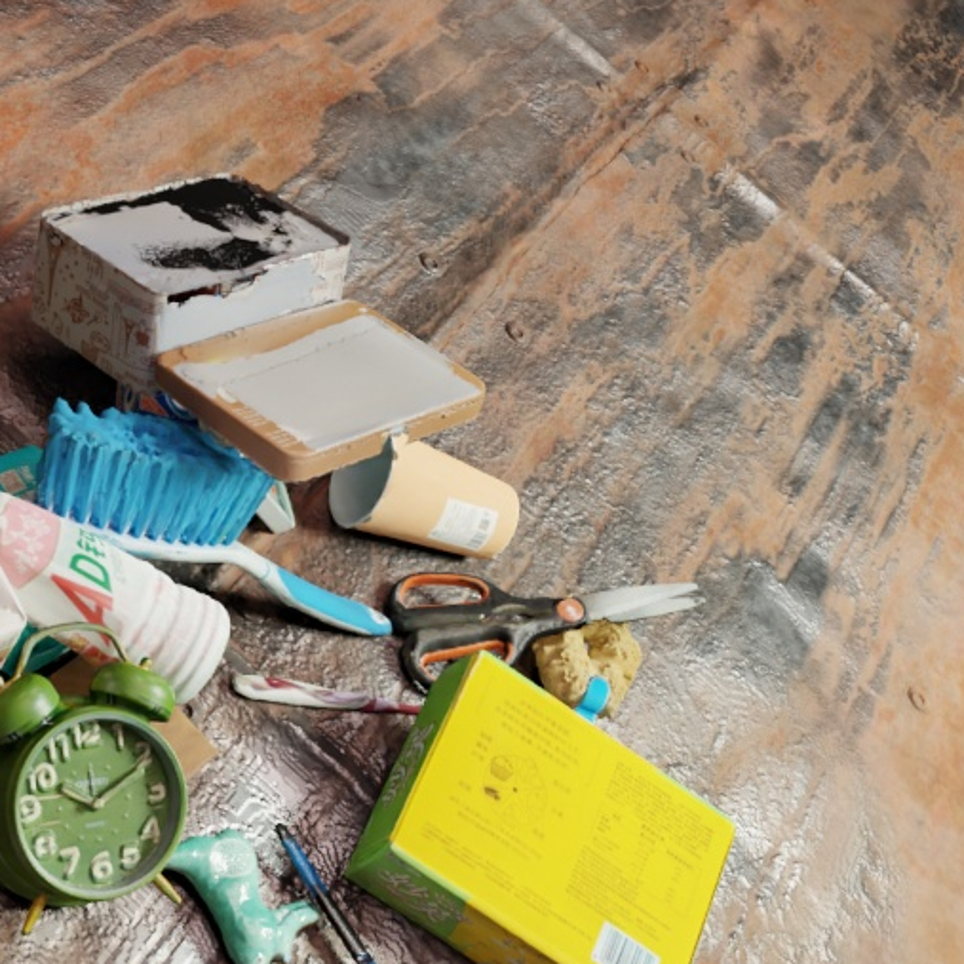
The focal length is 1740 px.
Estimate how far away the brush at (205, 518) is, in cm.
109.2
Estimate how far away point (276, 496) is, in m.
1.149
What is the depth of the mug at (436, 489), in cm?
125.0
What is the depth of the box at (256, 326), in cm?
110.2
